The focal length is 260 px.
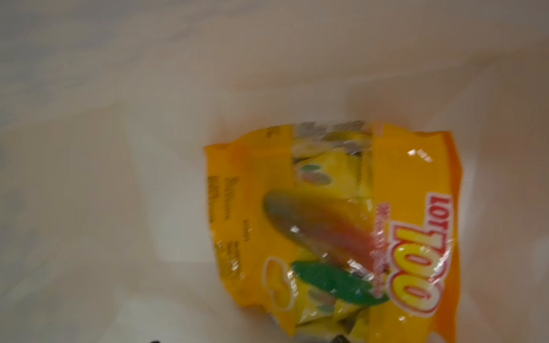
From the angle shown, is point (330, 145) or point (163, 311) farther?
point (163, 311)

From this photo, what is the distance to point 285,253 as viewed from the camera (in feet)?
0.588

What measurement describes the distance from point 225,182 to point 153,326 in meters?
0.144

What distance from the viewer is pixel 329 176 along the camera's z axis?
16.9 centimetres

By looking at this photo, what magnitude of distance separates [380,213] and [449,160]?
4.5 centimetres

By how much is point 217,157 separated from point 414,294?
0.148 meters

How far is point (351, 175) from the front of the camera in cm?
16.6

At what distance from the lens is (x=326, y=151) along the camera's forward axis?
17.0 cm

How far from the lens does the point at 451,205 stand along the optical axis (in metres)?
0.154

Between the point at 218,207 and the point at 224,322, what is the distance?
102 millimetres

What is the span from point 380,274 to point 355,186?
53 mm

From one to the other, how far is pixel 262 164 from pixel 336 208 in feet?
0.184

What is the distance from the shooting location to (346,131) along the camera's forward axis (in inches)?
6.76

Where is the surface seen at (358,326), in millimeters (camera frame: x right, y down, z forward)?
(54, 95, 169)

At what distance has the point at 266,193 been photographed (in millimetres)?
183

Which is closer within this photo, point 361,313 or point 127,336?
point 361,313

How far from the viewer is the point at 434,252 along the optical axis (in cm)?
15.6

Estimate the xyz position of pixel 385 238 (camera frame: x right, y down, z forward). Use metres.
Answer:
(0.066, 0.039, 0.162)

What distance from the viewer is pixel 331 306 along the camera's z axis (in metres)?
0.170

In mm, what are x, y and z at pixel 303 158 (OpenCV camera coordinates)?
(18, -7, 174)
